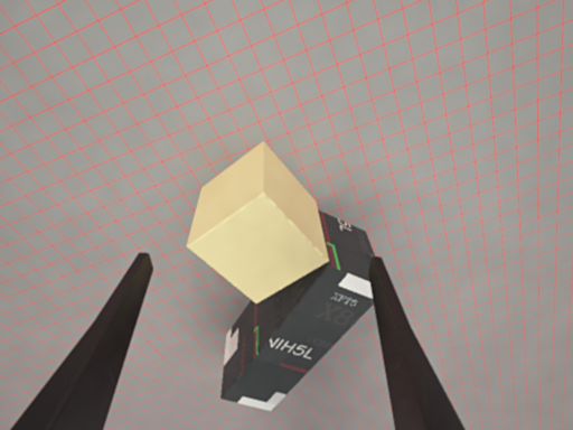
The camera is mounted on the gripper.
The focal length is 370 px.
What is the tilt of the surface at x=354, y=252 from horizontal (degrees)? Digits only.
90
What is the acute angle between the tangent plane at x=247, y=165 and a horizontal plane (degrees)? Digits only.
90
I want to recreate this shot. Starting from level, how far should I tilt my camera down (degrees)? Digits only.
56
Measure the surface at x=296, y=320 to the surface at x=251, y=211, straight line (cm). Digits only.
8
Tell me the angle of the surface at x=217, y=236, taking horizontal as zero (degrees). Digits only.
0
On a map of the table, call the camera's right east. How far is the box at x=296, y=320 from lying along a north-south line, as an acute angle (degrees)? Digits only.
34
